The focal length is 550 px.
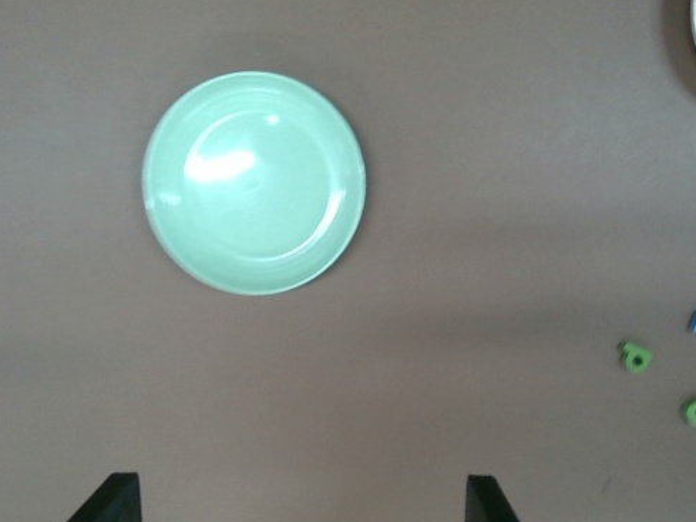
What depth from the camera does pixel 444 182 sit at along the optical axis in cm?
53.7

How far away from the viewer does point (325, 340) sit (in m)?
0.552

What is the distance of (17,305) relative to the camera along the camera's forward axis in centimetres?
53.4

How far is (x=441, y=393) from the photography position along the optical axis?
0.564 m

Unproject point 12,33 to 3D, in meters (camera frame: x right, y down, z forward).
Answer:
(-0.303, -0.205, 0.502)

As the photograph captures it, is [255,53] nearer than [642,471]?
Yes

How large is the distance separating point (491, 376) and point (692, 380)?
0.215m

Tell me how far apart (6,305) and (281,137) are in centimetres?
31.8

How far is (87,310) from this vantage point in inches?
21.15

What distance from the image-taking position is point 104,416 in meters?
0.552

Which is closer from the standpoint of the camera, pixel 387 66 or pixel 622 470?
pixel 387 66

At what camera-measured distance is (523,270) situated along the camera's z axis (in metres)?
0.551

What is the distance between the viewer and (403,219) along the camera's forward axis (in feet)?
1.769

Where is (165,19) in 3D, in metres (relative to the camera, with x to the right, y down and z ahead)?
(-0.165, -0.218, 0.507)

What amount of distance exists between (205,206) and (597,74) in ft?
1.272

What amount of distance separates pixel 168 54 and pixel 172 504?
0.452 meters

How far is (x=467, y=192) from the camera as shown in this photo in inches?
21.21

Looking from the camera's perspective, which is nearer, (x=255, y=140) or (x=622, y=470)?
(x=255, y=140)

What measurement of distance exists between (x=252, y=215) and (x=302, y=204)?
49mm

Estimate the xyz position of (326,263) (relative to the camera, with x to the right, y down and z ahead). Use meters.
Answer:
(-0.020, 0.003, 0.517)

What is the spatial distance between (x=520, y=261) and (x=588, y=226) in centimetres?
7.4
